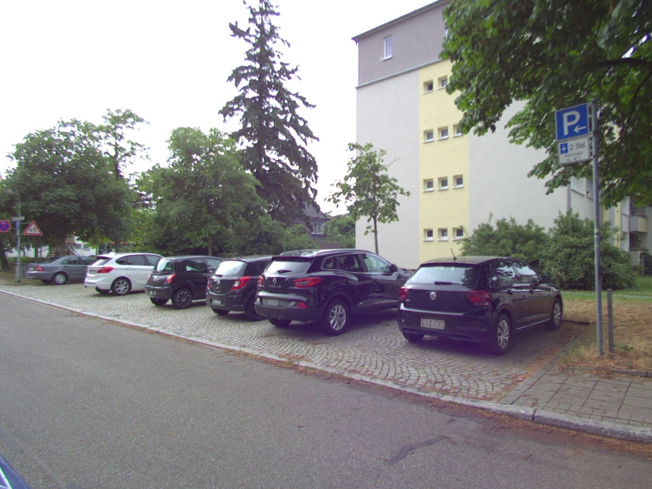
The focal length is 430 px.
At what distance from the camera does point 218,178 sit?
20.8 meters

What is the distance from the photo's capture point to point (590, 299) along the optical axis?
37.0 ft

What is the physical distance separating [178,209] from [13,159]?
11109mm

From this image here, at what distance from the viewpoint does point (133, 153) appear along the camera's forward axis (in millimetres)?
38148

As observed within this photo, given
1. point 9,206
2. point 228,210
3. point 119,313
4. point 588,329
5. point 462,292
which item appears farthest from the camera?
point 9,206

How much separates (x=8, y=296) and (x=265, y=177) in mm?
29278

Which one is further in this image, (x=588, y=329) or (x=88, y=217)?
(x=88, y=217)

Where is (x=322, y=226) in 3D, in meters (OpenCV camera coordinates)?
(-0.44, -2.51, 62.33)

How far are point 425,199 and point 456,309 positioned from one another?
18757mm

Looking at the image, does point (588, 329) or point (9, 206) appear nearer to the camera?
point (588, 329)

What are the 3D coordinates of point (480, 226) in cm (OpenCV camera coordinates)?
(794, -93, 2196)

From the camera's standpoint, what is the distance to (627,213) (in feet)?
111

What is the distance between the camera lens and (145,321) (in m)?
10.3

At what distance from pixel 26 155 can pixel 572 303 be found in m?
26.3

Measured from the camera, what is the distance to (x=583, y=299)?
11.4 meters

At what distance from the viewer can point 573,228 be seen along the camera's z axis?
17057 mm

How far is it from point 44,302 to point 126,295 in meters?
2.54

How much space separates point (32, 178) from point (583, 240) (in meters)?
26.5

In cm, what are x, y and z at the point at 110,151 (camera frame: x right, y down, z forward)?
(-1761, -739, 3548)

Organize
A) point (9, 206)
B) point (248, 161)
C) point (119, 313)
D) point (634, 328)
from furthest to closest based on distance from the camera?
point (248, 161), point (9, 206), point (119, 313), point (634, 328)

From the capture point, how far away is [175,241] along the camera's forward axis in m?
35.4

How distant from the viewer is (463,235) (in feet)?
74.7

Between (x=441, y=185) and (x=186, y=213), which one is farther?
(x=441, y=185)
